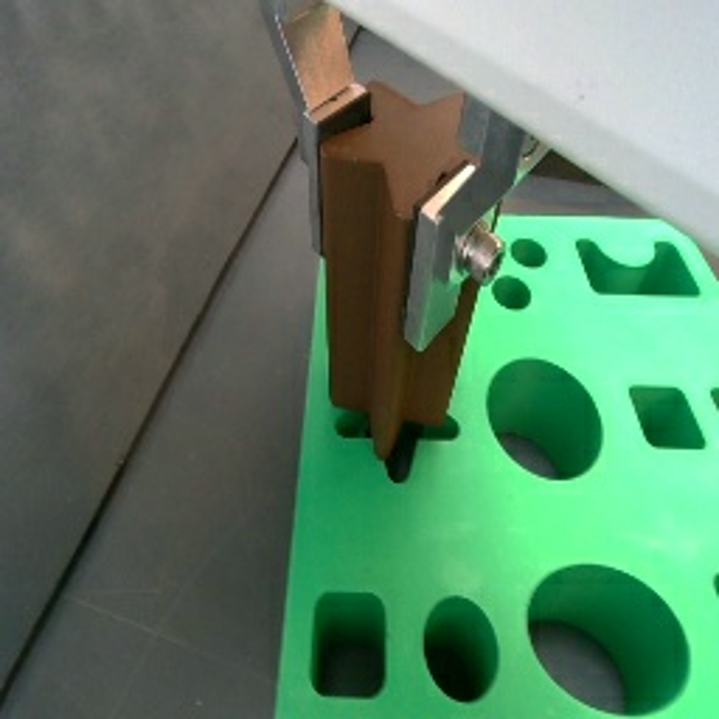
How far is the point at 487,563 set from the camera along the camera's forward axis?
17.0cm

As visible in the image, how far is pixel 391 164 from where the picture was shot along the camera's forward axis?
0.13 meters

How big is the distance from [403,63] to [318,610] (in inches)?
19.64

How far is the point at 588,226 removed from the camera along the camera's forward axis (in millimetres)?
277

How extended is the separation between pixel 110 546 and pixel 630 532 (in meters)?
0.24

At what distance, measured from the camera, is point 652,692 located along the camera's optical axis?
0.17 m

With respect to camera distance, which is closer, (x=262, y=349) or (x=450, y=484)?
(x=450, y=484)

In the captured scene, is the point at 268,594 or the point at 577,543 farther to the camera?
the point at 268,594

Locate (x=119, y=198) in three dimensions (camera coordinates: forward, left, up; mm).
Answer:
(281, 149, 80)

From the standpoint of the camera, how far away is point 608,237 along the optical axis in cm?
27.0

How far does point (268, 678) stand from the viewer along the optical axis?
196 millimetres

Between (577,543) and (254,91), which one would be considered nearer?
(577,543)

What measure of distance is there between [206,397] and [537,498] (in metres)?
0.20

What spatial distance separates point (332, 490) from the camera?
0.615 feet

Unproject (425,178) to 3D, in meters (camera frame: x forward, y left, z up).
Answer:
(0.127, -0.022, 0.040)

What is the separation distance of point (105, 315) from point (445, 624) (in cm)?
22.4

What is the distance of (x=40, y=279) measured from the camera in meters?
0.24
